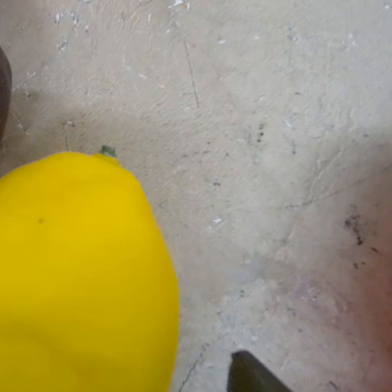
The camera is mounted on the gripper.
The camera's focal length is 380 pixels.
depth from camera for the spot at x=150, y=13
15.0 centimetres
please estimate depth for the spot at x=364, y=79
17.5 centimetres
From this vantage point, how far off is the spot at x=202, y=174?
14.9 centimetres
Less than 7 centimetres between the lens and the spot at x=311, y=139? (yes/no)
no
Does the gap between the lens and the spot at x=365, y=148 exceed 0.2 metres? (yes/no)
no
